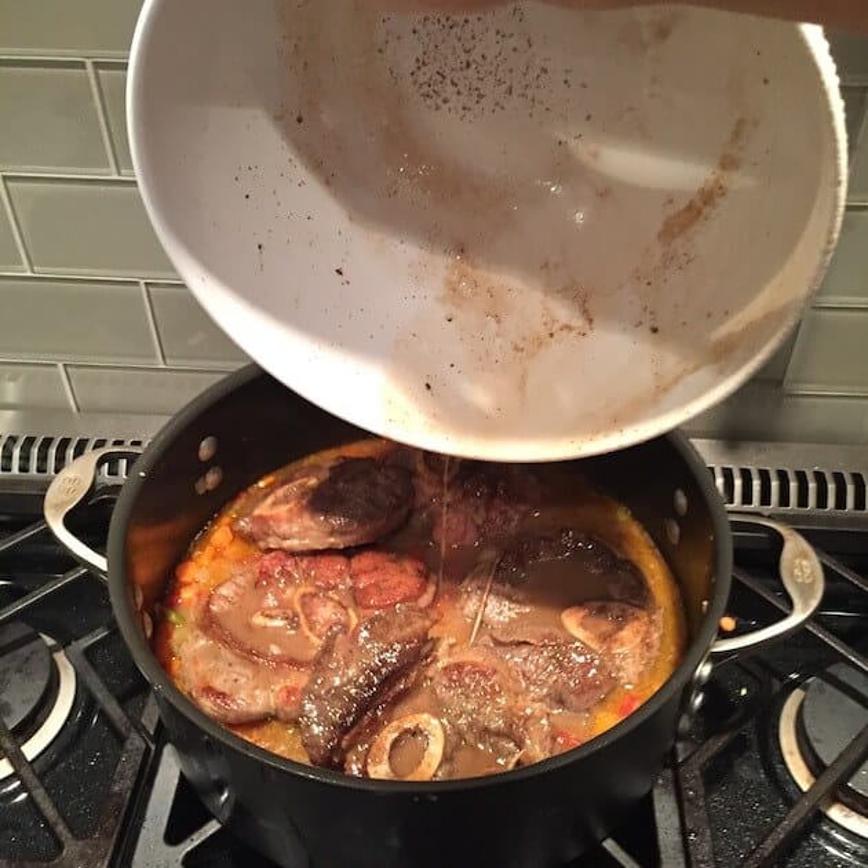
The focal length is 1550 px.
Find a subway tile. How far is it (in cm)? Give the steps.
Location: (87, 228)
Endpoints: (10, 196), (172, 269)
Apparent size = √((172 - 10)² + (269 - 196)²) = 178 px
Actual size ≈ 10.4 cm
Depth = focal length · actual size / apparent size = 1550 · 10.4 / 178 = 90.6 cm
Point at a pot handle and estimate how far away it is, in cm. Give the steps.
Location: (794, 583)
Endpoints: (761, 644), (802, 536)
Apparent size = √((802 - 761)² + (644 - 536)²) = 116 px
Actual size ≈ 5.8 cm
Depth = focal length · actual size / apparent size = 1550 · 5.8 / 116 = 77.5 cm
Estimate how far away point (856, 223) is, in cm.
86.4
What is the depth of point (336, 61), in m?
0.737
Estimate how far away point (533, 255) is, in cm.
77.8
